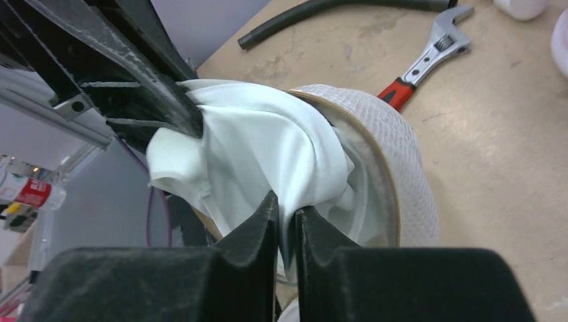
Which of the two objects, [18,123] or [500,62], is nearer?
[500,62]

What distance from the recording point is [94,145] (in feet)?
2.404

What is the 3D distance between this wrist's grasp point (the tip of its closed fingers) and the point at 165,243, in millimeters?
402

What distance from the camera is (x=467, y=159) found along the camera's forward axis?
0.297 metres

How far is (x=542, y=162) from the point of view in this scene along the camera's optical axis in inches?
10.39

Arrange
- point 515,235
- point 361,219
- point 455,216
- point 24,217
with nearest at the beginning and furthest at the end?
point 361,219 → point 515,235 → point 455,216 → point 24,217

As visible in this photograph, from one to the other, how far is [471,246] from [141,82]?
0.294m

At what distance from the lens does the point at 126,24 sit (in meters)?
0.130

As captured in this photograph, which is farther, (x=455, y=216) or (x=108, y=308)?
(x=455, y=216)

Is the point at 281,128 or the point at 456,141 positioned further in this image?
the point at 456,141

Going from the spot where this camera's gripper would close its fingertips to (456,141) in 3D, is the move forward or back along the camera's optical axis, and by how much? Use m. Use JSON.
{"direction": "forward", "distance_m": 0.161}

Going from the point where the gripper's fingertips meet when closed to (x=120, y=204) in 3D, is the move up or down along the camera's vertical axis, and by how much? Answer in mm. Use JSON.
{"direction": "down", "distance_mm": 65}

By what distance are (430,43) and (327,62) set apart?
0.501 feet

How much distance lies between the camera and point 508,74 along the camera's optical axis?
31.1cm

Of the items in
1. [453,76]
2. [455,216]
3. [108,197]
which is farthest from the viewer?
[108,197]

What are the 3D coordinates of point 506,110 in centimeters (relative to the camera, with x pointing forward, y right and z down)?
(29.7, 22.4, -5.7)

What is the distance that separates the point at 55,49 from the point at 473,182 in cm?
33.9

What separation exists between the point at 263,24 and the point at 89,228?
56.0 centimetres

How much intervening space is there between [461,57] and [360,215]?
30.6 centimetres

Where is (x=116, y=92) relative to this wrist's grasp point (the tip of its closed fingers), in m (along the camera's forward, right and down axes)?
(0.007, -0.092, -0.055)

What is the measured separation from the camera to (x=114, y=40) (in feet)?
0.407

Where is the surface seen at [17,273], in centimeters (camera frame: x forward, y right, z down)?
(94.3, -89.0, 35.1)

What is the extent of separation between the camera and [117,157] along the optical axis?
68.5 centimetres

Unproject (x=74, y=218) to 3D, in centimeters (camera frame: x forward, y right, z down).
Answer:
(67.4, -50.5, 12.3)

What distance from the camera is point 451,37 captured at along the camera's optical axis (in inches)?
13.70

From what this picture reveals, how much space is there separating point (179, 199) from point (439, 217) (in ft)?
1.314

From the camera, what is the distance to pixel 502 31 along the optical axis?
333mm
